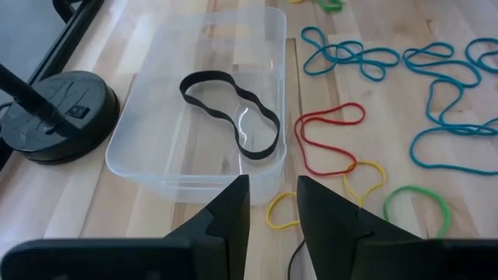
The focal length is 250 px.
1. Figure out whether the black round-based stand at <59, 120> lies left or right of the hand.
left
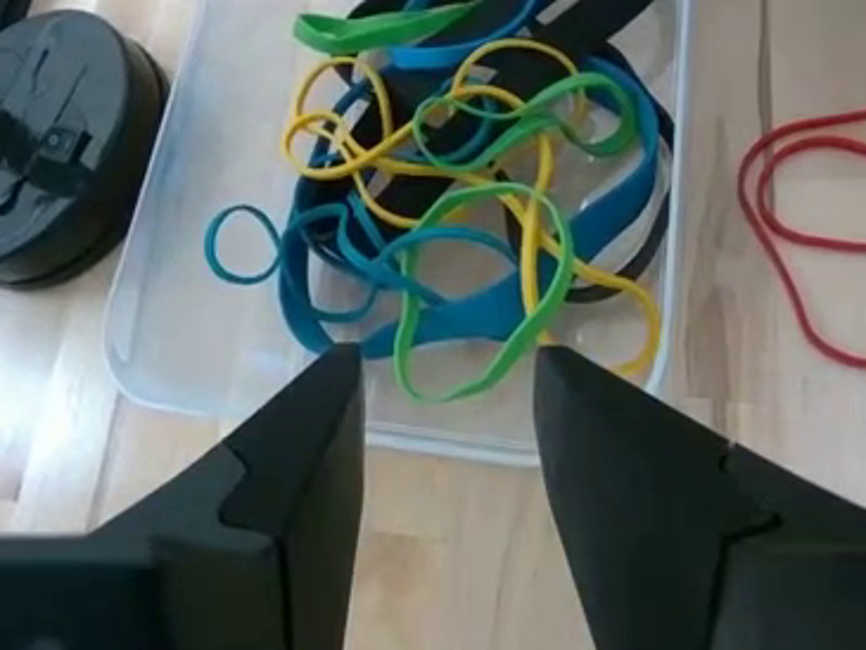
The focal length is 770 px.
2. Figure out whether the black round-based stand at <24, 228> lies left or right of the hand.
left
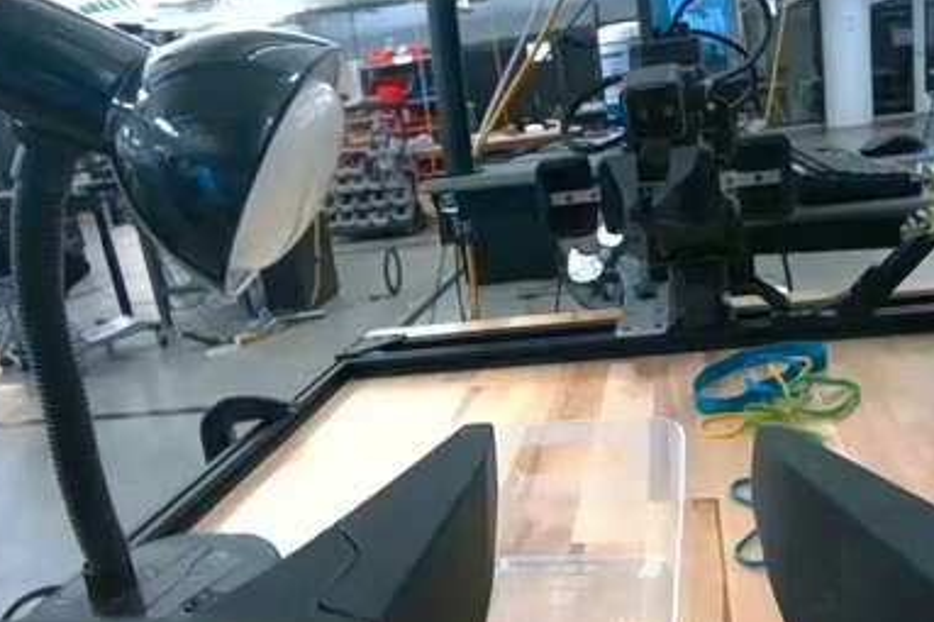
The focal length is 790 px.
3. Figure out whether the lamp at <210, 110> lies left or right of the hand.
left
